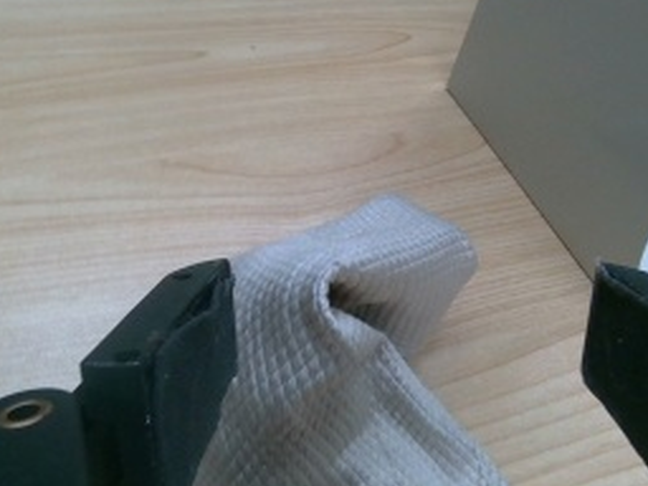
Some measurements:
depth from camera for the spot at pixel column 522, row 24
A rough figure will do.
20 cm.

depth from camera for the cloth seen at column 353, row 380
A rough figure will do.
12 cm.

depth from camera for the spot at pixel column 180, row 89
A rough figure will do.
24 cm.

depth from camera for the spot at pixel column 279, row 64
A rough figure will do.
25 cm.

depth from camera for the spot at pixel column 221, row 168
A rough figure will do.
22 cm.

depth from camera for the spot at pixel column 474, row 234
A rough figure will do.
21 cm.

